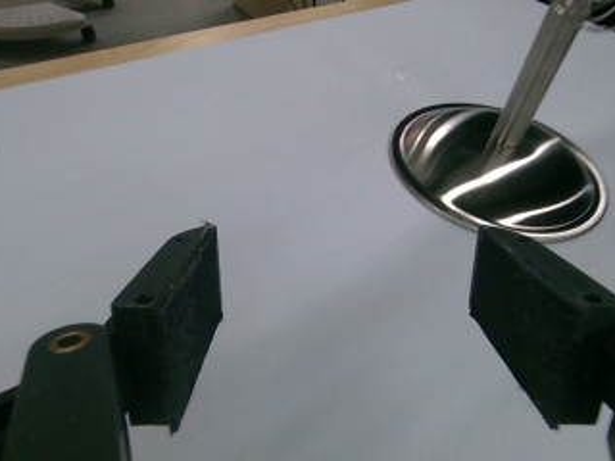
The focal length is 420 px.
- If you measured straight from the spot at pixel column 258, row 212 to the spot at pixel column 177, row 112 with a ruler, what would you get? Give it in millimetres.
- Roughly 122 millimetres.
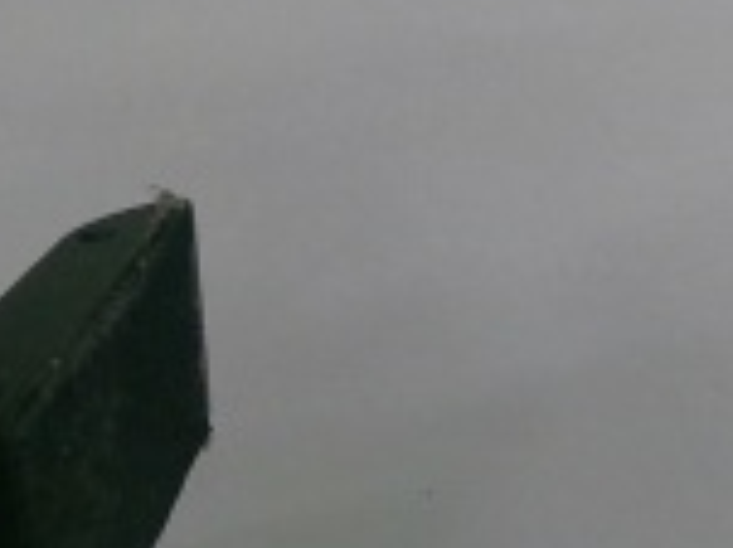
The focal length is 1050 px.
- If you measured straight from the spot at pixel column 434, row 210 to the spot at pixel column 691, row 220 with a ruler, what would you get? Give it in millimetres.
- Roughly 43 millimetres.
